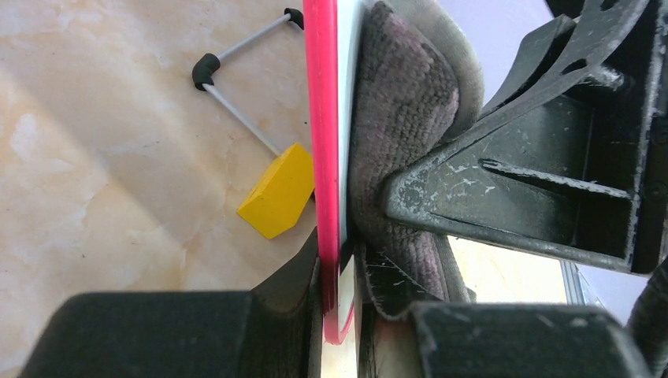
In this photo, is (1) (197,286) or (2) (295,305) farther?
(1) (197,286)

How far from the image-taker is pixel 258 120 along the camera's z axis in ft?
0.73

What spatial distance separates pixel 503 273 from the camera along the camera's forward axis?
41.6cm

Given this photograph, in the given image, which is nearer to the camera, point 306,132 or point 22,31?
point 22,31

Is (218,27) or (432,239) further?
(218,27)

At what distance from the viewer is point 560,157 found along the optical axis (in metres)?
0.12

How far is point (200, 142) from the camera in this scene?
0.603ft

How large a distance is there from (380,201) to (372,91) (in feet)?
0.11

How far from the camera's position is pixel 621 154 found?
11.3 centimetres

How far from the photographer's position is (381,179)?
105 mm

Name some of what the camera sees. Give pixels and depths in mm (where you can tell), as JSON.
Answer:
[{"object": "wire stand", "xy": [243, 118]}, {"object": "yellow block", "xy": [277, 191], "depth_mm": 180}]

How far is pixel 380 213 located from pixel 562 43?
0.361 ft

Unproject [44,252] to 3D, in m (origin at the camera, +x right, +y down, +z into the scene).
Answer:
(-0.104, 0.022, 0.119)

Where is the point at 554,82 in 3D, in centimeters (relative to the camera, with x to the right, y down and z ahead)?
(7.4, -3.7, 11.6)

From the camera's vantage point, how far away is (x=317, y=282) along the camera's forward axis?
0.10 metres

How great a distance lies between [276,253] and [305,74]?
16.2 cm

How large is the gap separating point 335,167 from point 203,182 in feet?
0.36

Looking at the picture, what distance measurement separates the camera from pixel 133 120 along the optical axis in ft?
0.53
